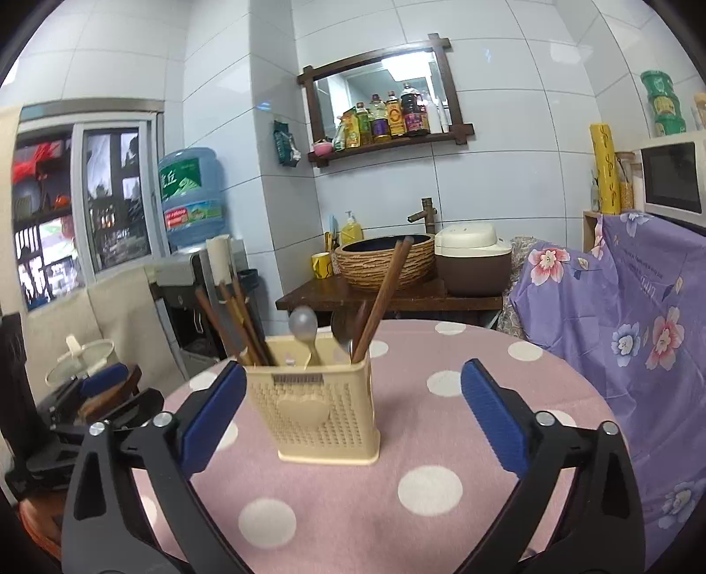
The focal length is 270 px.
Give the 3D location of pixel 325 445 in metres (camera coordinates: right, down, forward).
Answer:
(-0.033, 0.185, 0.275)

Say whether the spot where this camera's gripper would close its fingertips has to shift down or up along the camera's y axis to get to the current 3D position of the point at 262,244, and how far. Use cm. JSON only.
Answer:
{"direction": "up", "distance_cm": 19.7}

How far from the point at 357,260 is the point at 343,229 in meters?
0.416

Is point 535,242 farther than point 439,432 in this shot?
Yes

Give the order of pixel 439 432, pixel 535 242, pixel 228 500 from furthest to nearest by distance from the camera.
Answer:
1. pixel 535 242
2. pixel 439 432
3. pixel 228 500

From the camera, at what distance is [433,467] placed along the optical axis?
252 mm

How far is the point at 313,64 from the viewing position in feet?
3.497

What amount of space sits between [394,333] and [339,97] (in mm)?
1160

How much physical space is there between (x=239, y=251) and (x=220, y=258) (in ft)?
0.651

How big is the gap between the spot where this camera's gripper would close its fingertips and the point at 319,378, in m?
0.124

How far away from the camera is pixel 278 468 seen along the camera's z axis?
0.919 feet

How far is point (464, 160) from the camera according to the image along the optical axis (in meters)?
1.001

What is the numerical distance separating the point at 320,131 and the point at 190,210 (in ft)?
2.357

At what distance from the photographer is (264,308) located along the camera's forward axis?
1122mm

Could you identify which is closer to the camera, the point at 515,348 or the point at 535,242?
the point at 515,348

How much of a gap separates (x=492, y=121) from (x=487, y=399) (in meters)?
1.222

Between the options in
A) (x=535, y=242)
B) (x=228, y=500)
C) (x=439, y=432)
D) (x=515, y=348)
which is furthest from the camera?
(x=535, y=242)

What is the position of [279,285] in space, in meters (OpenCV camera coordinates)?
(-0.294, -0.001, 1.048)

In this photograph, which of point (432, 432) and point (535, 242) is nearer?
point (432, 432)

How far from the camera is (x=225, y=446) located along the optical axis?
319 mm

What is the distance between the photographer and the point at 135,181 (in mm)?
873

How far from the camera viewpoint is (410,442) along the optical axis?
30.0cm

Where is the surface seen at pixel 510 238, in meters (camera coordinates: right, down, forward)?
(0.681, -0.203, 1.030)

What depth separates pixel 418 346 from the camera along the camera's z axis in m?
0.528

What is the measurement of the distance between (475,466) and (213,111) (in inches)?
55.85

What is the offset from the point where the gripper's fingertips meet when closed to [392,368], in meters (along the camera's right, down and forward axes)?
(0.069, 0.114, 0.341)

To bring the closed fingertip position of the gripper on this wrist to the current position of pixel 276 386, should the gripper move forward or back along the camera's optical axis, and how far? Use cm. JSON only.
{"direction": "forward", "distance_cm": 12.1}
